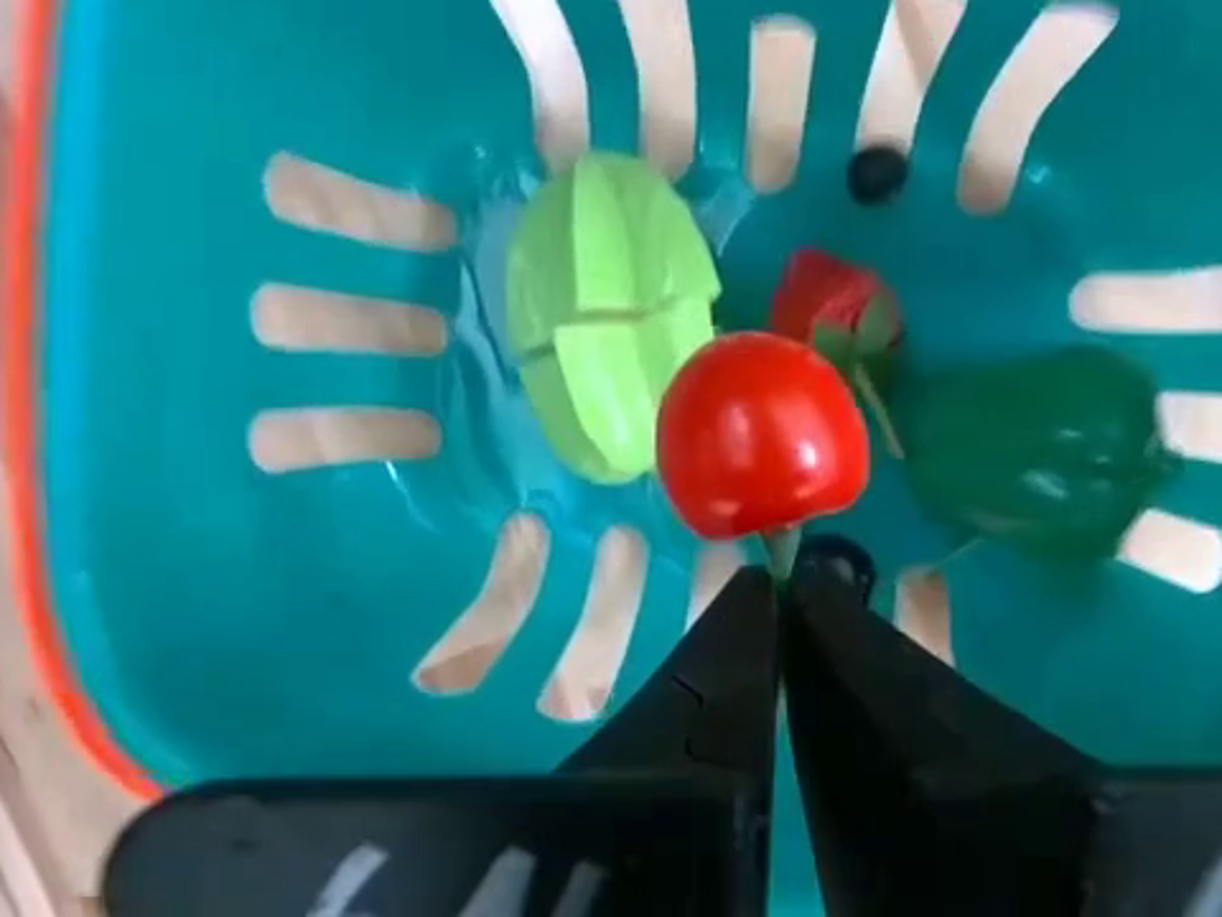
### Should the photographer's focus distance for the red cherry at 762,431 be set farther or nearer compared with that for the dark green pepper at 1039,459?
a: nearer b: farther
a

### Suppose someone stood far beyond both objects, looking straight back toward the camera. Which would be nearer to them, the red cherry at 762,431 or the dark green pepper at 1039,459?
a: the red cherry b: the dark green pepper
b

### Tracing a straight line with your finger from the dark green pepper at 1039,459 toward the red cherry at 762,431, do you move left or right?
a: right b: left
b

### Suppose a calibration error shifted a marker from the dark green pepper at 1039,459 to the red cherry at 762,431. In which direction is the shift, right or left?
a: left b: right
a

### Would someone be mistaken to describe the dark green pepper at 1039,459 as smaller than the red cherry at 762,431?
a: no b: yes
b

